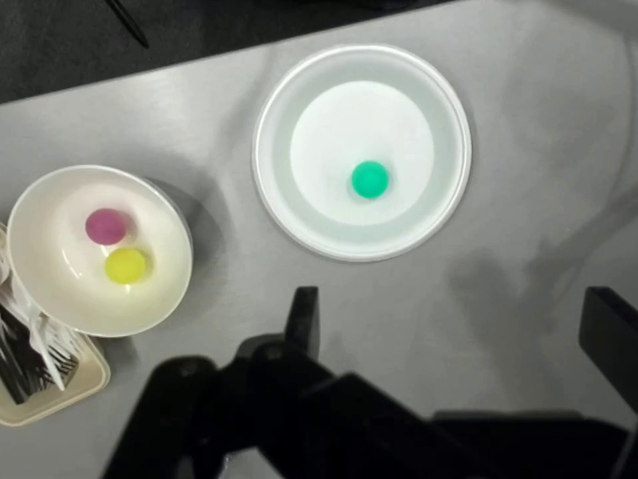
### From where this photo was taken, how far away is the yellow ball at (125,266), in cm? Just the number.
53.3

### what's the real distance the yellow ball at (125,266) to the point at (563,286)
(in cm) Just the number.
48.9

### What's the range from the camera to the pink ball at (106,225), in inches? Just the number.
20.4

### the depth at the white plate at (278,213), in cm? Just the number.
52.3

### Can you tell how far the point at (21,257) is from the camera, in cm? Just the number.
50.4

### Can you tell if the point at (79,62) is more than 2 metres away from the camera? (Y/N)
N

